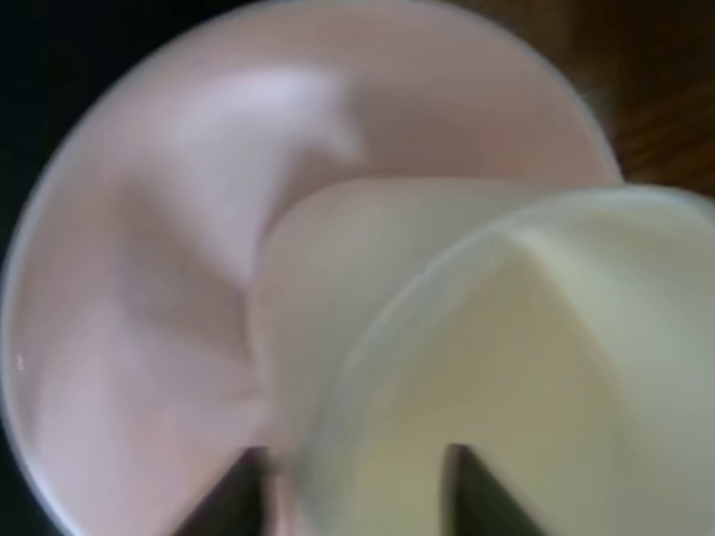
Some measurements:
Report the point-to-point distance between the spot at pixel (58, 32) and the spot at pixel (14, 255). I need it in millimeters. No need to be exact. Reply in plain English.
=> About 47 mm, straight-line.
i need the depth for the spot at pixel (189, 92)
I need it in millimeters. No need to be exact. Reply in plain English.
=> 137 mm, roughly.
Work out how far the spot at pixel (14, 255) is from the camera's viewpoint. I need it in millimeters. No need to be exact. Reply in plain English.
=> Roughly 137 mm.
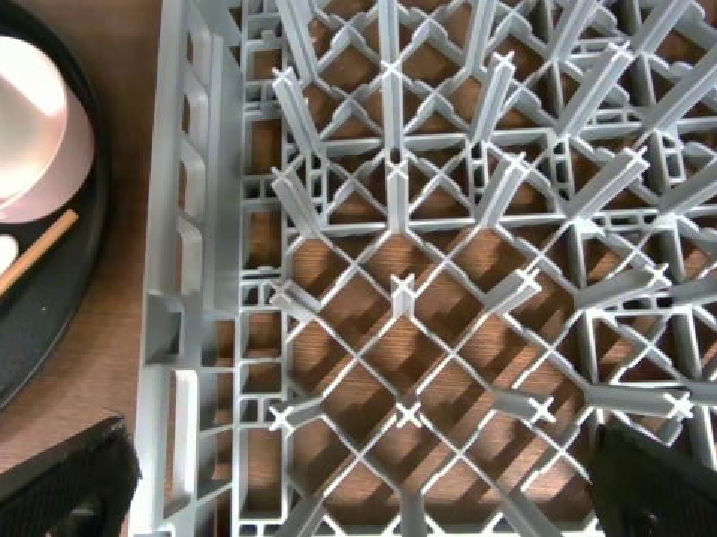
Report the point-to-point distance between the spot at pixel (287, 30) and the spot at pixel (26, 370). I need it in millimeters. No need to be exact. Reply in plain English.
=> About 258 mm, straight-line.
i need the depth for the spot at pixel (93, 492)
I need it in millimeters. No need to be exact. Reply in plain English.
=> 81 mm, roughly.
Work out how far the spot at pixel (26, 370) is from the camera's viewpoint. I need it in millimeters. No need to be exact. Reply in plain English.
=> Roughly 297 mm.
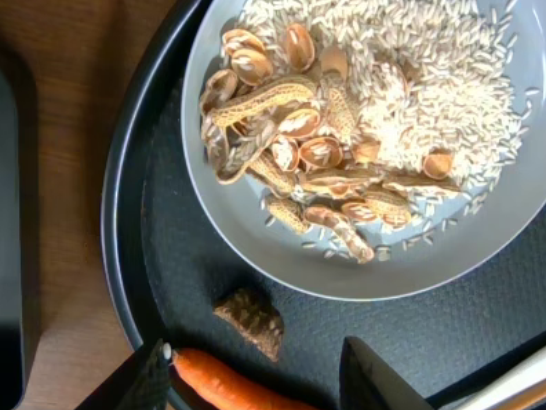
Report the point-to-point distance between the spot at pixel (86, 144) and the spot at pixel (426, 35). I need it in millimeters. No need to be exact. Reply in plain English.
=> About 166 mm, straight-line.
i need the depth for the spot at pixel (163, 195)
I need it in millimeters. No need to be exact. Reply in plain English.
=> 226 mm, roughly.
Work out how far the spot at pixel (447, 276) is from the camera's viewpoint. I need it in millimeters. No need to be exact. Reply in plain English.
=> Roughly 240 mm.
